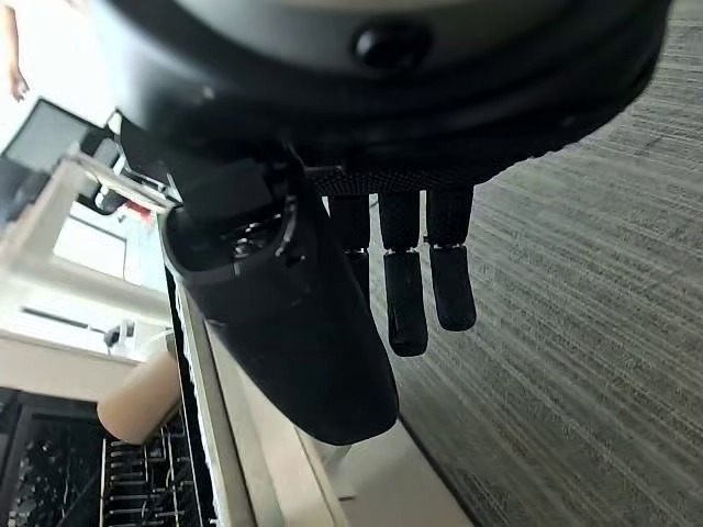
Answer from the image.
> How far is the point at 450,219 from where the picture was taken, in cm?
Around 13.8 cm.
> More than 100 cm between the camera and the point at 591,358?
No.
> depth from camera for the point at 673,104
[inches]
Around 26.2 in.
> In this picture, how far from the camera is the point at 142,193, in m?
Around 1.174 m.
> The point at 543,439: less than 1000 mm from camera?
Yes.
